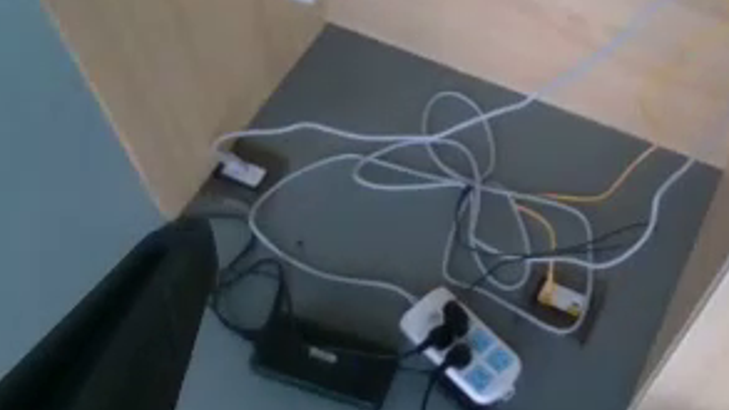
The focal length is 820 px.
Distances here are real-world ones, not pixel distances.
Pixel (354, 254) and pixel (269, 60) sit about 327 millimeters from each other.
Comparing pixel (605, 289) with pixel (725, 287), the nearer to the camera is pixel (725, 287).
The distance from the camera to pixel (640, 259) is 1126 millimeters.
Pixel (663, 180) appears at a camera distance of 1182 millimeters.
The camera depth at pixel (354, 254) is 1162 millimeters.
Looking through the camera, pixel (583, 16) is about 1111 millimeters away.
